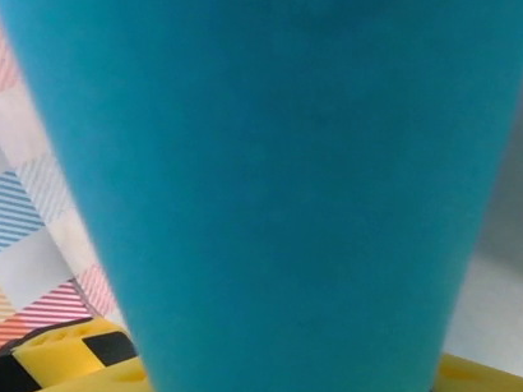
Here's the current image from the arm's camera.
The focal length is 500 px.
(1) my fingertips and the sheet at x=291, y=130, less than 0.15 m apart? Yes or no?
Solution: Yes.
